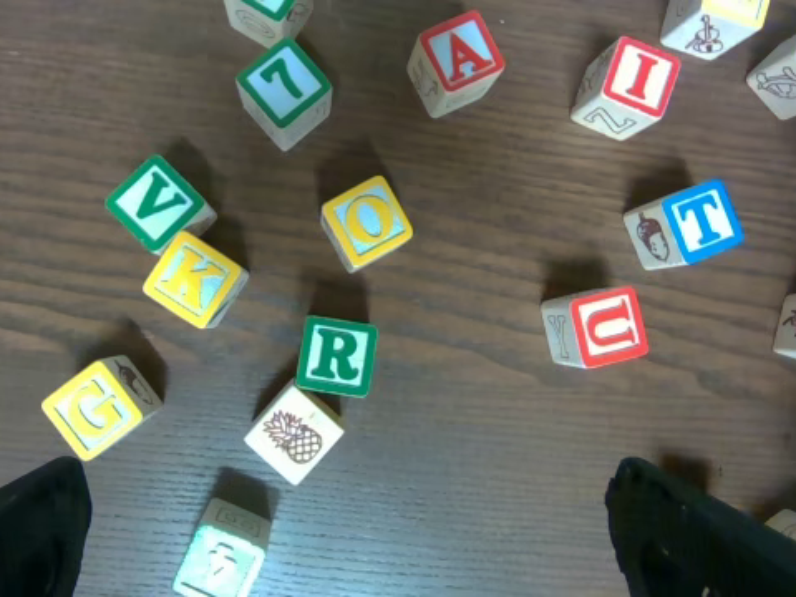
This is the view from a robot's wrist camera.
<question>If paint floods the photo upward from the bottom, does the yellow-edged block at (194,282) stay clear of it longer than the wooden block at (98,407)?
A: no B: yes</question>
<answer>B</answer>
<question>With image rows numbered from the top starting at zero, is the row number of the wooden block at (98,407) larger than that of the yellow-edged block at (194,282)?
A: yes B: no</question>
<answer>A</answer>
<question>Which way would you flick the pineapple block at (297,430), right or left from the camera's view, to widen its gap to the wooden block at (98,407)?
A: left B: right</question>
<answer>B</answer>
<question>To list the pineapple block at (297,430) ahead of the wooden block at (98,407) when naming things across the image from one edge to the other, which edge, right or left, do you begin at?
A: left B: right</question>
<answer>B</answer>
